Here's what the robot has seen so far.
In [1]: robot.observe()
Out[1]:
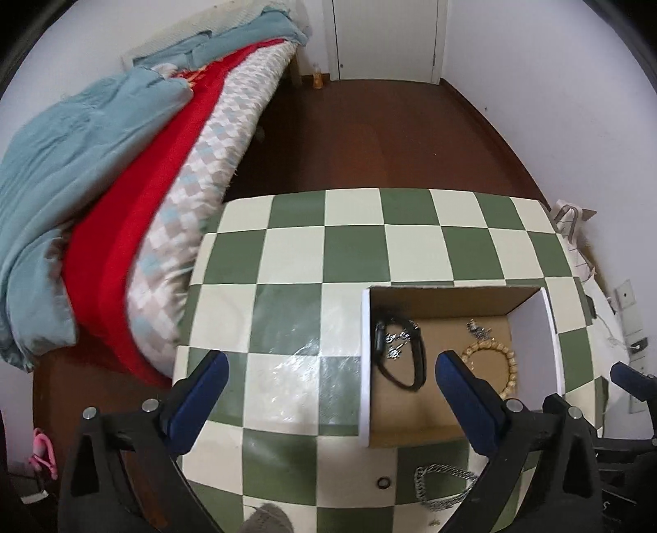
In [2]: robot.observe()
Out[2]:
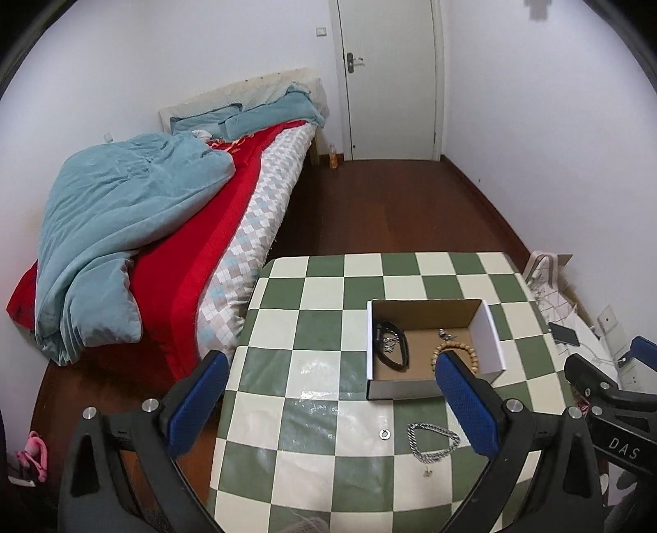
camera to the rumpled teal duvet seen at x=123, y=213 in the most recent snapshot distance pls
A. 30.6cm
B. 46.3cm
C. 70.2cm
B
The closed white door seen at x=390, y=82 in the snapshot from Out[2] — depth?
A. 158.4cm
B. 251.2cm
A
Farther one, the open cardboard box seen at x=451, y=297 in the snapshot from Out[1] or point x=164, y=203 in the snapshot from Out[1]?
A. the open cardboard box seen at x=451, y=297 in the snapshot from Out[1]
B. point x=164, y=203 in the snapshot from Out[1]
B
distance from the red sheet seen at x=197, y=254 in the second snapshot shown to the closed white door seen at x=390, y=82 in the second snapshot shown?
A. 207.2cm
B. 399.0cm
A
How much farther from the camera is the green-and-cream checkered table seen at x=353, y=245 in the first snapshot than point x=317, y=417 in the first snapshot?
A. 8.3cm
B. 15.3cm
A
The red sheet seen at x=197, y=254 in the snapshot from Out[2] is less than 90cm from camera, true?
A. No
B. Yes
B
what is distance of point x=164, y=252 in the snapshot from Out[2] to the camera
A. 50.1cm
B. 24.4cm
A
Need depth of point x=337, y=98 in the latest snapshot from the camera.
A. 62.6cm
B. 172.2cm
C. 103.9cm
B
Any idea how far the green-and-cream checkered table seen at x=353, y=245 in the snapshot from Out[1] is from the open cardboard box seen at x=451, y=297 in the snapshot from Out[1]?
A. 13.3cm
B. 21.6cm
A
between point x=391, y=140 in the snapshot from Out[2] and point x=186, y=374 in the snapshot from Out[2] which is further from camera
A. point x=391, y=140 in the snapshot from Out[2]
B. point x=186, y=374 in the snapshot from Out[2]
A
